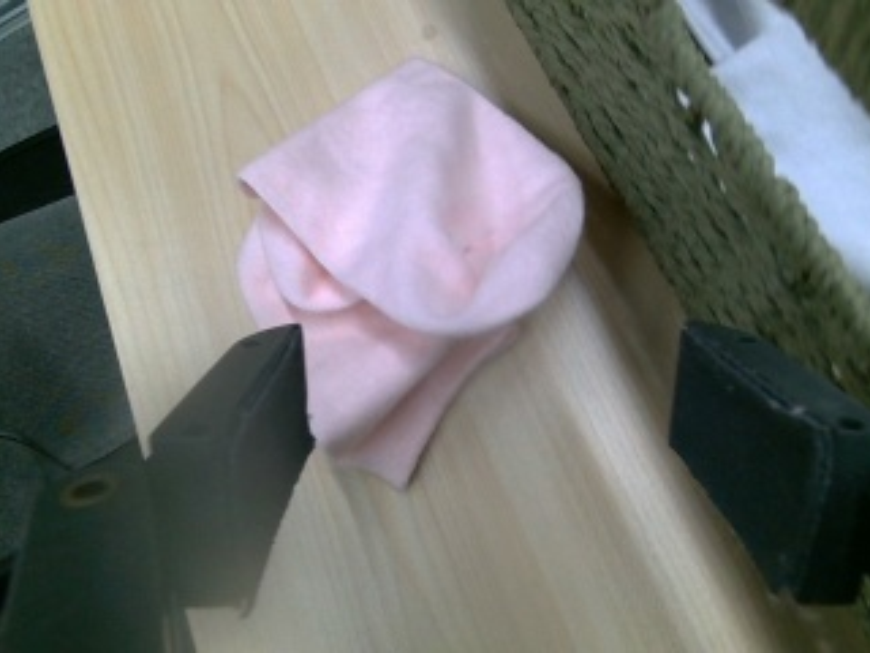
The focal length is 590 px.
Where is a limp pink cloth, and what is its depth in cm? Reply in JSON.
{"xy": [414, 238], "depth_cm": 16.1}
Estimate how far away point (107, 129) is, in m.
0.234
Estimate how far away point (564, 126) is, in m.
0.198
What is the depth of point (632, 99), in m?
0.147
